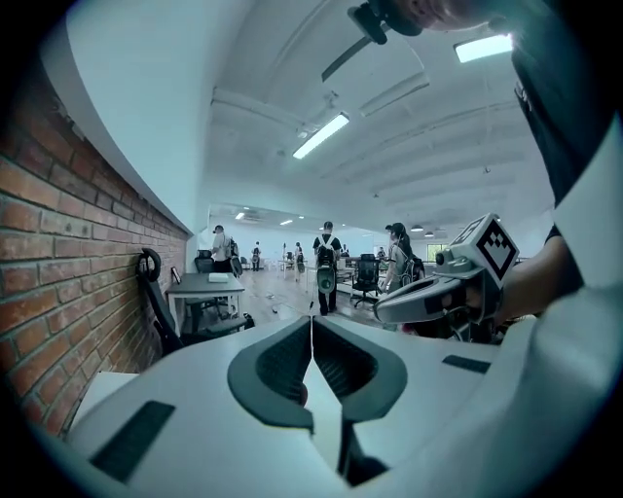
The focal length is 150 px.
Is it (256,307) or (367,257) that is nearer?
(256,307)

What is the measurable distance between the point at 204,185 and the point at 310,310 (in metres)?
3.188

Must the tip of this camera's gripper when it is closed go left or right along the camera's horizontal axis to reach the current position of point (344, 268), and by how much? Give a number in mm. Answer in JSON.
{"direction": "right", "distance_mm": 828}

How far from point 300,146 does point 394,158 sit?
7.688 ft

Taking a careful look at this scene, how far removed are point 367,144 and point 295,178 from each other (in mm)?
1777

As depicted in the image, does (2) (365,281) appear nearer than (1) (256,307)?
No

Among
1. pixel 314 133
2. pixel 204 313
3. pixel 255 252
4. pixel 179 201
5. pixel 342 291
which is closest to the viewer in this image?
pixel 179 201

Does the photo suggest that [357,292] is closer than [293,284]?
Yes

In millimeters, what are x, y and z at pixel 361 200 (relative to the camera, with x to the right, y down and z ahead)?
(1682, -1472, 4559)

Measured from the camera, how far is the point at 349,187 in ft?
14.081

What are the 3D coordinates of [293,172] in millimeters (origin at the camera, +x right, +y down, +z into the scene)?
(-396, -1762, 3321)

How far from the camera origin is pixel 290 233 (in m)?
5.557

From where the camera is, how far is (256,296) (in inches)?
134.04

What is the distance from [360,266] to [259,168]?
10.557 feet

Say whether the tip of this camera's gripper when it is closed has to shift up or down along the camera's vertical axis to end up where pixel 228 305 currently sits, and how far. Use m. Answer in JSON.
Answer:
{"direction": "down", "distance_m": 1.036}

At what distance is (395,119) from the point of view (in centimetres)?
178.3

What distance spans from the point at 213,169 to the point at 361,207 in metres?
4.183

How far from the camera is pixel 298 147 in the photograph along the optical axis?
2.128 metres

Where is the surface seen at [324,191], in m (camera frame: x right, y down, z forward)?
(0.394, -1.481, 3.833)

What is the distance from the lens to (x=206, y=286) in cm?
136.3

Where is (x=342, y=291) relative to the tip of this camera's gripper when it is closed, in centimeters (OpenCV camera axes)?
(87.9, 120.5, 381.4)

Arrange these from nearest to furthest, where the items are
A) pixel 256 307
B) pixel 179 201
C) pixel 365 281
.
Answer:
pixel 179 201, pixel 256 307, pixel 365 281

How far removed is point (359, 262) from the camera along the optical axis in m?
3.473

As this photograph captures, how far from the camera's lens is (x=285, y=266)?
5.324 meters

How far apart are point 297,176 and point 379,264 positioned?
285.3cm

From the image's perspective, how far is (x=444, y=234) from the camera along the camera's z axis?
4531mm

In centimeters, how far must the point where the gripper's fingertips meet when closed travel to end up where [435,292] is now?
11.4
